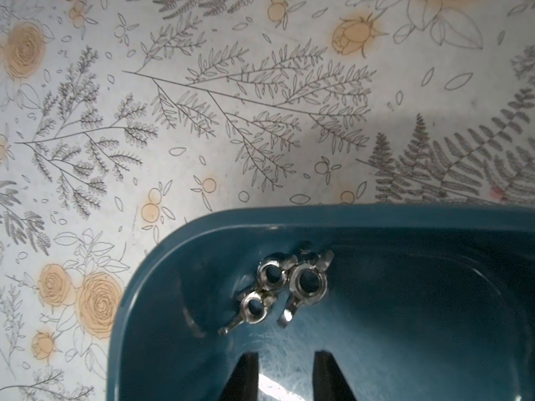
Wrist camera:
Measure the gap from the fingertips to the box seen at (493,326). 0.093 meters
